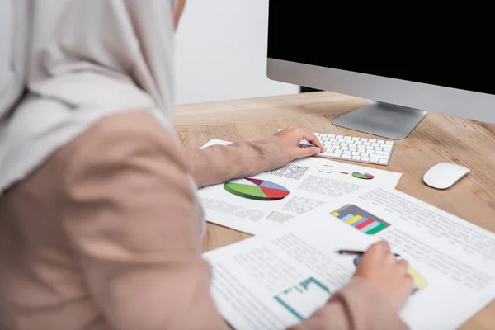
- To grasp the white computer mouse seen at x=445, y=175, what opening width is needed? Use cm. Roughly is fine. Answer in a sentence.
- The white computer mouse seen at x=445, y=175 measures 5 centimeters across.
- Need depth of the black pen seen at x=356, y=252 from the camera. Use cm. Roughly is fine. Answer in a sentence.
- Seen from the camera, the black pen seen at x=356, y=252 lies at a depth of 111 centimeters.
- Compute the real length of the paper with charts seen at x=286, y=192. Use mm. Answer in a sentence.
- The longest side of the paper with charts seen at x=286, y=192 is approximately 371 millimeters.
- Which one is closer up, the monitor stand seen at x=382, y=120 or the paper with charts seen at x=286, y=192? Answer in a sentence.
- Of the monitor stand seen at x=382, y=120 and the paper with charts seen at x=286, y=192, nearest the camera position is the paper with charts.
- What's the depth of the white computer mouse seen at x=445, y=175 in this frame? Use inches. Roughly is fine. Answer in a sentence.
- The z-distance from the camera to the white computer mouse seen at x=445, y=175 is 52 inches.
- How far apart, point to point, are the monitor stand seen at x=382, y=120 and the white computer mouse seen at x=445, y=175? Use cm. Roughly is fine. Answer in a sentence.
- distance from the monitor stand seen at x=382, y=120 to the white computer mouse seen at x=445, y=175 is roughly 34 centimeters
